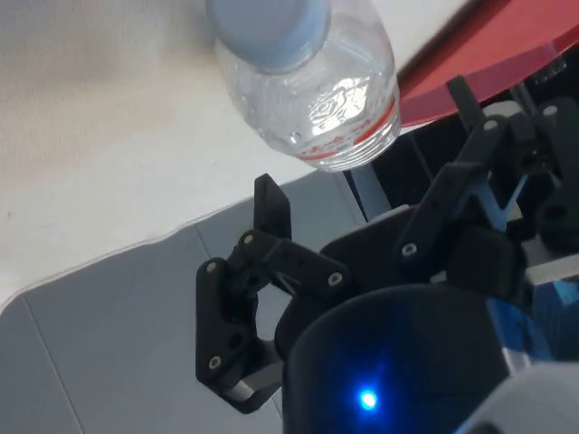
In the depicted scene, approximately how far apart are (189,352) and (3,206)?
0.886 meters

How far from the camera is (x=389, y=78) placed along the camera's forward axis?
205mm

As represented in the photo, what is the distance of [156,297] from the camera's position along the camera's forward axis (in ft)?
3.789

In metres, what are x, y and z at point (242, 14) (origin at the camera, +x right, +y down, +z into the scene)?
(-0.013, -0.056, 0.146)

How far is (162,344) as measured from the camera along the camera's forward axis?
3.753 feet

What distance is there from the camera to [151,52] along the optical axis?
21.6cm

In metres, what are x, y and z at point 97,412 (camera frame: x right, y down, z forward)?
(-0.378, 0.362, 1.081)

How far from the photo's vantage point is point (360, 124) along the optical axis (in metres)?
0.217

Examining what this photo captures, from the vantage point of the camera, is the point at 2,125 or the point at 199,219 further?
the point at 199,219

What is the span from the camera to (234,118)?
0.346 metres

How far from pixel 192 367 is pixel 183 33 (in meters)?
1.028

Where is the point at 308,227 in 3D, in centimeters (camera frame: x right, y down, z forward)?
(4.0, 0.1, 125.1)

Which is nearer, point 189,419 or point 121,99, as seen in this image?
point 121,99

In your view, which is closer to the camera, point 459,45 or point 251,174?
point 459,45

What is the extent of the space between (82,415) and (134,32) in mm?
1038

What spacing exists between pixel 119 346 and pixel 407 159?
5.249 feet

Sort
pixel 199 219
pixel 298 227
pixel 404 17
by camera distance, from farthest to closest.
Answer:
pixel 298 227 → pixel 199 219 → pixel 404 17

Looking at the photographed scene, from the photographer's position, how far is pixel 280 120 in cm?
19.4

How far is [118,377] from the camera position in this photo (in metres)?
1.104

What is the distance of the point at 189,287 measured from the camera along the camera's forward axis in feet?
3.872

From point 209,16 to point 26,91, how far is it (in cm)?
9.4

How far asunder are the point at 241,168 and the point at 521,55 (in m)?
0.311

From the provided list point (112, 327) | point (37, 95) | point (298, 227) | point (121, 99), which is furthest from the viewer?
point (298, 227)
